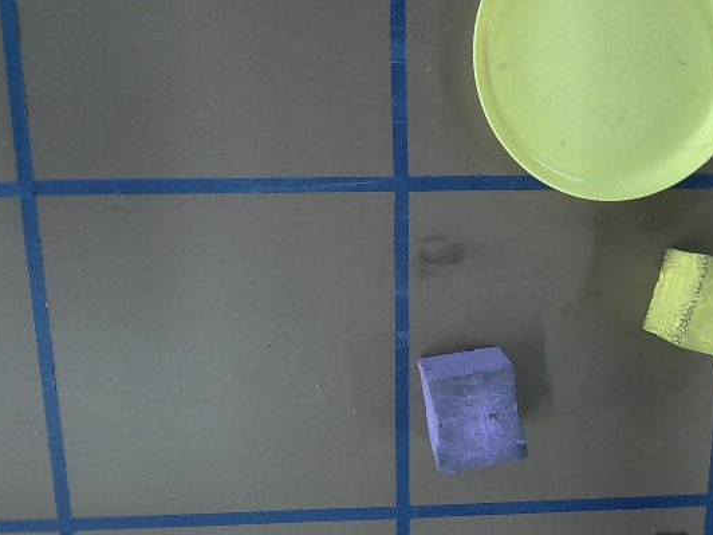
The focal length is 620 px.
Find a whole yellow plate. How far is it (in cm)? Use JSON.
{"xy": [615, 89], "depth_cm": 40.7}
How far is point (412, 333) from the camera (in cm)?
43.2
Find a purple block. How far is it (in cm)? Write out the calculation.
Location: (471, 409)
Opposite edges: (463, 352), (482, 468)
Size in pixels = √((482 − 463)² + (468 − 352)²) = 118 px
True size ≈ 7.8 cm
Distance = focal length × true size ÷ size in pixels = 620 × 7.8 ÷ 118 = 41.0 cm
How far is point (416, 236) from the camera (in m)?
0.420
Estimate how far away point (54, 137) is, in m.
0.393
